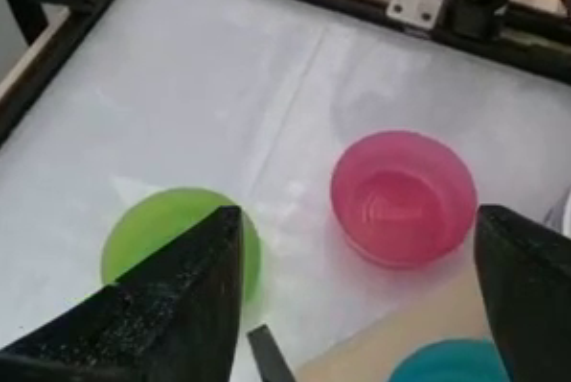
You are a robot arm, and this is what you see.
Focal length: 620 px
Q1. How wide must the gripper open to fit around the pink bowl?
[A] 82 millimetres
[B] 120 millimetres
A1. [B]

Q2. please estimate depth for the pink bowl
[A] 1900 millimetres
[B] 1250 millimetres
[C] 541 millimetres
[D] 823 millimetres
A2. [C]

